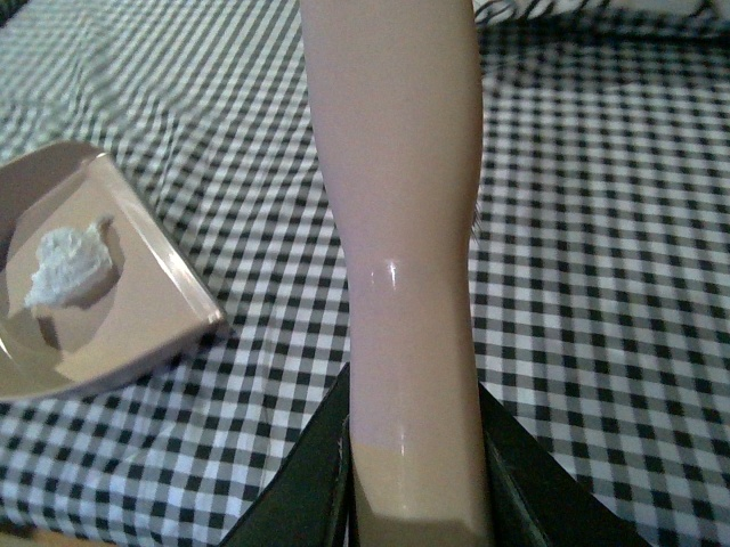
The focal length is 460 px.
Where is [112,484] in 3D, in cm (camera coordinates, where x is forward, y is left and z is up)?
(30.1, 16.9, -13.8)

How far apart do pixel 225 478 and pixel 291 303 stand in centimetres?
13.3

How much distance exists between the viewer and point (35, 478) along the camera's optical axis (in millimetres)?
309

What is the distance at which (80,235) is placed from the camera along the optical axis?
397 mm

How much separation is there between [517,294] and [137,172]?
37.6 cm

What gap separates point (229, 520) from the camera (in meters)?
0.283

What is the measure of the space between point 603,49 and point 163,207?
489mm

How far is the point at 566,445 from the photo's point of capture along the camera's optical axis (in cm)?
28.8

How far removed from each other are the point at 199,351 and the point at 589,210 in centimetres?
34.1

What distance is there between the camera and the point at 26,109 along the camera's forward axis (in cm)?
51.5

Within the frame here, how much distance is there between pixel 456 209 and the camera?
0.087 m

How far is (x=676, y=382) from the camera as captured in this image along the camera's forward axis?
0.305m

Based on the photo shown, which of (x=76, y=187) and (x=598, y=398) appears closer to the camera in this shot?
(x=598, y=398)

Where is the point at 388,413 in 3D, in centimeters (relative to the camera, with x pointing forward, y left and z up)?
(7.4, -0.4, -2.2)

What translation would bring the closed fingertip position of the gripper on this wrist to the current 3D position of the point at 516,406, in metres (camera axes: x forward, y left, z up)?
(0.203, -0.093, -0.063)

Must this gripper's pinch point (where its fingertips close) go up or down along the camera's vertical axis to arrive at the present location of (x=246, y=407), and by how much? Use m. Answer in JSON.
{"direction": "down", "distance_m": 0.068}

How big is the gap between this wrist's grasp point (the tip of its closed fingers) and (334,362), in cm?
24.0

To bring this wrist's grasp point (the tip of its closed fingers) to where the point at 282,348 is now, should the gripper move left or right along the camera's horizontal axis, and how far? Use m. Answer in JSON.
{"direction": "left", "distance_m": 0.070}

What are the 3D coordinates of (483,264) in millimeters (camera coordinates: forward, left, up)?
(366, -95, 11)

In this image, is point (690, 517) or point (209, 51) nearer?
point (690, 517)

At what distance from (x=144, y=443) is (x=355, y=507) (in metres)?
0.292

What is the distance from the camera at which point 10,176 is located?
41.4 centimetres

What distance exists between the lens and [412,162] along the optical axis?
0.086 m

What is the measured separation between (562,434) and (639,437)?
4.8 centimetres

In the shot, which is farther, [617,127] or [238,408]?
[617,127]

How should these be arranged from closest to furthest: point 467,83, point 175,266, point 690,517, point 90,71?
point 467,83 < point 690,517 < point 175,266 < point 90,71

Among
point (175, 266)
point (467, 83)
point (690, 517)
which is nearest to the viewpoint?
point (467, 83)
